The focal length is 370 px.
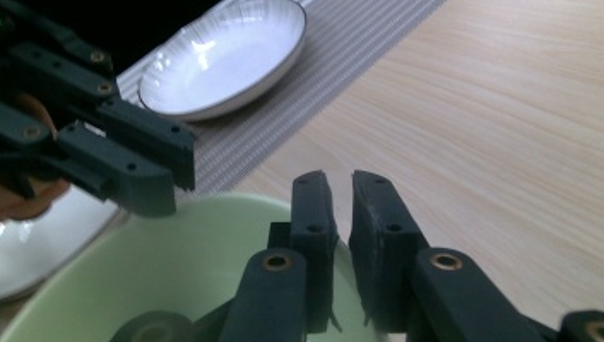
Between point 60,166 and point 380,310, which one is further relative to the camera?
point 60,166

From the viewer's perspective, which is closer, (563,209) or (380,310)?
(380,310)

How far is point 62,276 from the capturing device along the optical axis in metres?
0.14

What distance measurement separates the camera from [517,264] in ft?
0.60

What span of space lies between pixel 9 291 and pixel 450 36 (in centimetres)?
38.4

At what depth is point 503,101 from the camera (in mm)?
250

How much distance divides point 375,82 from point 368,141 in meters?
0.07

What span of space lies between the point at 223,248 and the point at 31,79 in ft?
0.35

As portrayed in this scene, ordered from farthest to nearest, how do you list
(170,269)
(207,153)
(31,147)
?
1. (207,153)
2. (170,269)
3. (31,147)

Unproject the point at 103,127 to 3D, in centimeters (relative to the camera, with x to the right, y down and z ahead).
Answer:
(-7.7, -1.7, 14.4)

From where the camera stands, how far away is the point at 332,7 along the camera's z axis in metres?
0.41

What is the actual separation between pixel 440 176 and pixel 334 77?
0.14 m

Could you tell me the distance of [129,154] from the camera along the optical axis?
0.12 metres

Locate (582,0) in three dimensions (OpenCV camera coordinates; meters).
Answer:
(0.217, -0.132, 0.286)

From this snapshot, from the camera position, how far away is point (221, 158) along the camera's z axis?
0.31 metres

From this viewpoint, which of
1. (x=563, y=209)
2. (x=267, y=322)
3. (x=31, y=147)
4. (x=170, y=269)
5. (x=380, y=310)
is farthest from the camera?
(x=563, y=209)

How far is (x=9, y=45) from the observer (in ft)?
0.51

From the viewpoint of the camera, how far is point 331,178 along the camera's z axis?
259 mm

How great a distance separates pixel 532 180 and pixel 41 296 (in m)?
0.24

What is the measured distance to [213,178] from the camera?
11.77 inches

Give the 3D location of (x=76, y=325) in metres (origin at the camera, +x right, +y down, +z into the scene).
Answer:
(-0.083, 0.057, 0.136)

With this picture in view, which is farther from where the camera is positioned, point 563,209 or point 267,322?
point 563,209

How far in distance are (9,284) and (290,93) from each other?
10.24 inches
